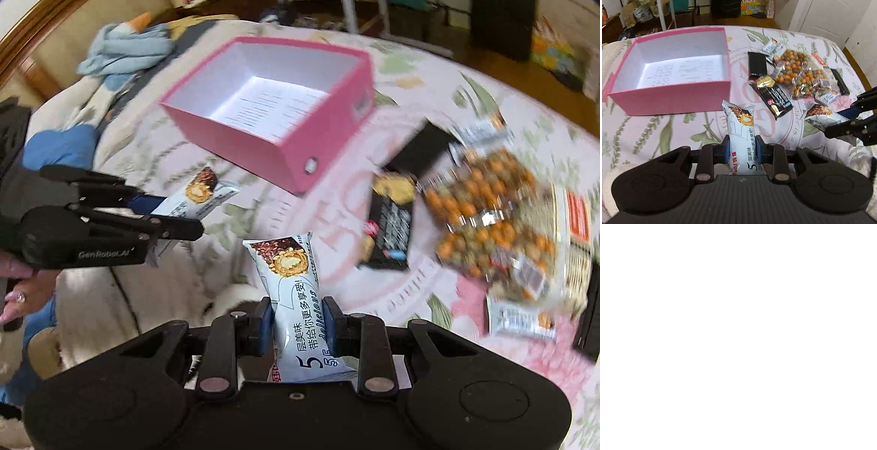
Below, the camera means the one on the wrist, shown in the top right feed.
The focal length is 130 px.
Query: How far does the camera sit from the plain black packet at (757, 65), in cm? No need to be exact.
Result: 38 centimetres.
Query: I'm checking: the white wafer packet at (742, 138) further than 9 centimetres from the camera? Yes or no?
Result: Yes.
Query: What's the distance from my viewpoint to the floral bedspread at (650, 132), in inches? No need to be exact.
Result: Close to 11 inches.
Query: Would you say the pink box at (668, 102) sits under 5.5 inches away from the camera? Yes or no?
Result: No.
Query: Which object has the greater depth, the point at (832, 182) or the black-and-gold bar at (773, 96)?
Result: The black-and-gold bar at (773, 96) is farther.
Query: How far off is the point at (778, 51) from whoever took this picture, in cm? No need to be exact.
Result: The point at (778, 51) sits about 41 centimetres away.
